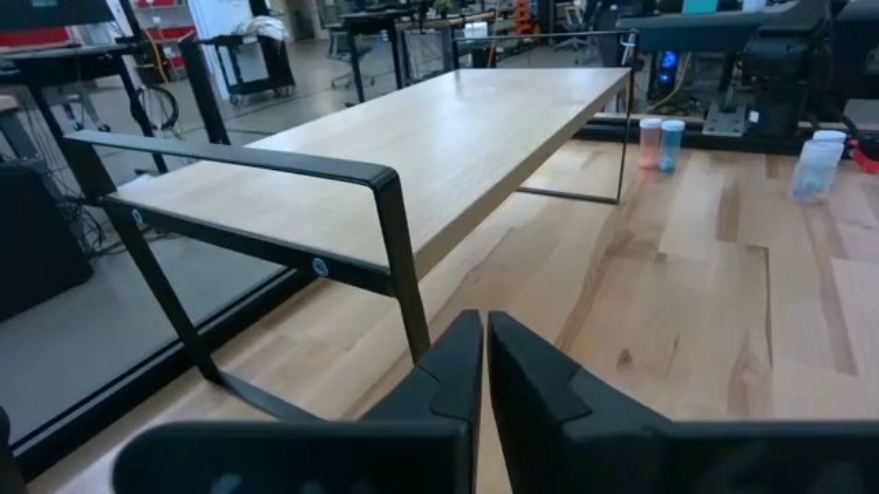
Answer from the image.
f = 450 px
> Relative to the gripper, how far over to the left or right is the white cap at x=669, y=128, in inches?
right 8.5 in
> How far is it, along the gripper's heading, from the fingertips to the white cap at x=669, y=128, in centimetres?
approx. 36.3 cm
